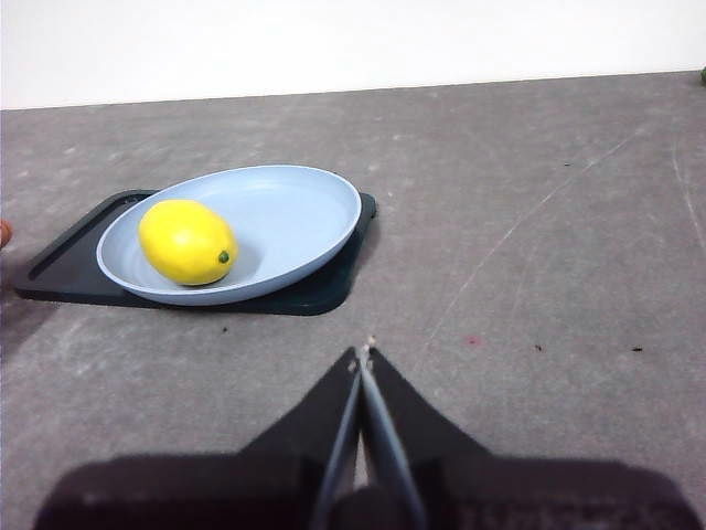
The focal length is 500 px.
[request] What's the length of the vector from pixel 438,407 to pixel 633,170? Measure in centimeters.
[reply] 32.2 cm
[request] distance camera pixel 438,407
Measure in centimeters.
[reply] 26.2 cm
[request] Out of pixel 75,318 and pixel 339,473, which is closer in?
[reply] pixel 339,473
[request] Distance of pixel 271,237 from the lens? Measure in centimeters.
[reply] 40.0 cm
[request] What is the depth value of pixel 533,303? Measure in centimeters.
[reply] 32.1 cm
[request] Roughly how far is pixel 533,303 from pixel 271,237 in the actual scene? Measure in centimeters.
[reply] 20.4 cm
